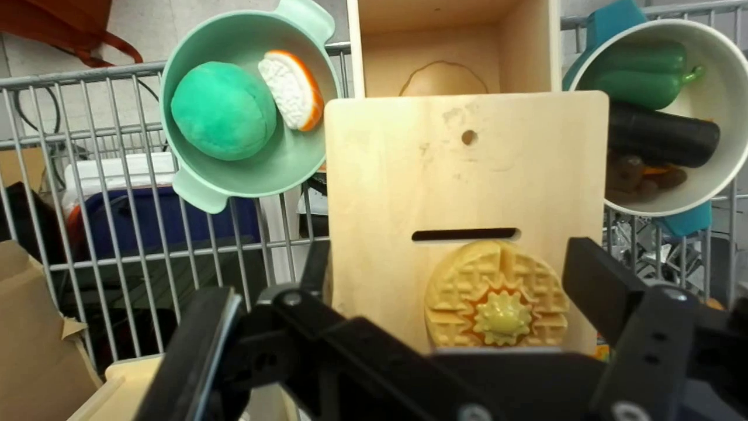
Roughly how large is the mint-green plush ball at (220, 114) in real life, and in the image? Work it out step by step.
Real size ~ 5.9 cm
Endpoints: (196, 148), (251, 74)
Size in the image = sqrt((251 - 196)**2 + (148 - 74)**2) = 92 px
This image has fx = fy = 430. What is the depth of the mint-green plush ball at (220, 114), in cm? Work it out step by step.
Depth = focal length * real size / size in the image = 430 * 5.9 / 92 = 27.6 cm
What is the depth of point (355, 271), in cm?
23.6
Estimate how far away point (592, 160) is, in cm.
22.7
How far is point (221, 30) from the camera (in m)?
0.277
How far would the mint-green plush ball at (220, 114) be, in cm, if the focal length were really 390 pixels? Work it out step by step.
Depth = focal length * real size / size in the image = 390 * 5.9 / 92 = 25.0 cm
